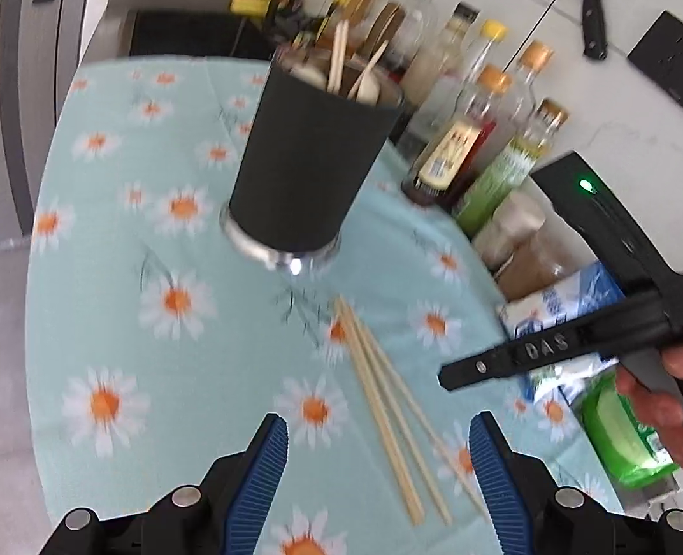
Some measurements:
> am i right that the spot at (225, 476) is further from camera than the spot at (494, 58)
no
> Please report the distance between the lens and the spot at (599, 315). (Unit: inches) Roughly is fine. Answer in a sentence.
In this image, the depth of the spot at (599, 315) is roughly 6 inches.
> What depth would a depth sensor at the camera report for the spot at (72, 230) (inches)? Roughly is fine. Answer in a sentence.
The distance between the lens and the spot at (72, 230) is 11 inches.
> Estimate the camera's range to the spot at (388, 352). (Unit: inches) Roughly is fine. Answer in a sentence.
Seen from the camera, the spot at (388, 352) lies at a depth of 13 inches.
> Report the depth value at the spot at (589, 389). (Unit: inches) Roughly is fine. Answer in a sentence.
The z-distance from the camera to the spot at (589, 389) is 14 inches.
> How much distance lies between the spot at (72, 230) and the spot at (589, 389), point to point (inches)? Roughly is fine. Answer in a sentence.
From the spot at (72, 230) to the spot at (589, 389) it is 21 inches.
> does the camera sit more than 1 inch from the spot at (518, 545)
yes
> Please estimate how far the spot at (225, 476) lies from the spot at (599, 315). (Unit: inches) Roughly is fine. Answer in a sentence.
In the real scene, the spot at (225, 476) and the spot at (599, 315) are separated by 6 inches, point to point.
